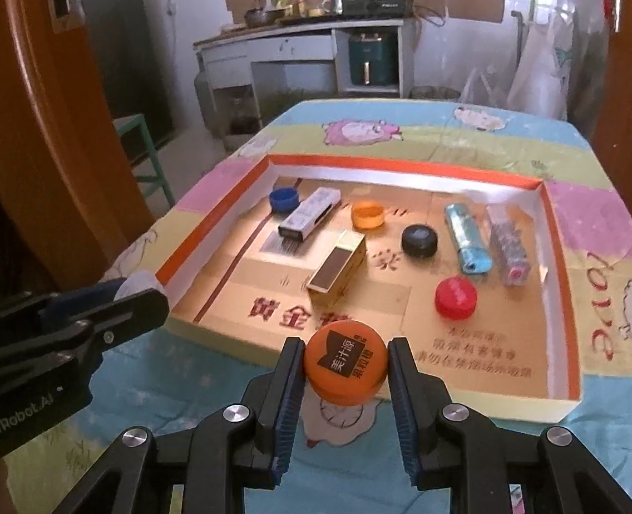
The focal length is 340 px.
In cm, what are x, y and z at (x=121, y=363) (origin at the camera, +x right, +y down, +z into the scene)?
(-15.6, 8.2, 23.1)

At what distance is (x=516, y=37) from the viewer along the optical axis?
54.44 inches

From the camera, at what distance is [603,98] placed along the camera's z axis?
25.38 inches

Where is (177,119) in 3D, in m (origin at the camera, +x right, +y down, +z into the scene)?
(-1.240, -1.198, 2.690)

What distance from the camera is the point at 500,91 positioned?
116.5cm

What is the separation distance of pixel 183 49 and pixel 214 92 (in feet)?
2.816

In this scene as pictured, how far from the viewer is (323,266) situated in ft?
0.810

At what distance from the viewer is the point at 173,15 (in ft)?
6.739

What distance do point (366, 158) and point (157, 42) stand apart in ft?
9.389

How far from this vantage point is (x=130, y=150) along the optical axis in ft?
7.262

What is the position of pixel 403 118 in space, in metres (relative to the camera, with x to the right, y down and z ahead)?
(0.136, -0.222, 0.504)

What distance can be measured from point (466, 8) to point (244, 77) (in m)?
1.332

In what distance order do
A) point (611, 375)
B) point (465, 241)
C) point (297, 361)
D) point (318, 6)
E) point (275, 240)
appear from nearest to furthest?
point (297, 361) < point (611, 375) < point (465, 241) < point (275, 240) < point (318, 6)

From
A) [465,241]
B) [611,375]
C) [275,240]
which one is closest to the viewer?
[611,375]

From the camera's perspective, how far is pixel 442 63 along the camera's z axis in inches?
65.17

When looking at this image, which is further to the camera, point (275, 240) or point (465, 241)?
point (275, 240)

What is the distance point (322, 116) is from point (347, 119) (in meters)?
0.054

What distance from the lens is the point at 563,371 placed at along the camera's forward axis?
157mm

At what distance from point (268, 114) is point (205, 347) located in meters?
1.950

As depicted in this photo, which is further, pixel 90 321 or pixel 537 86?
pixel 537 86

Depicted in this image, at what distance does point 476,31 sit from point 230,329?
2034 millimetres

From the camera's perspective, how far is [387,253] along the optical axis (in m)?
0.271

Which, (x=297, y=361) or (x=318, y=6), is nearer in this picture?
(x=297, y=361)
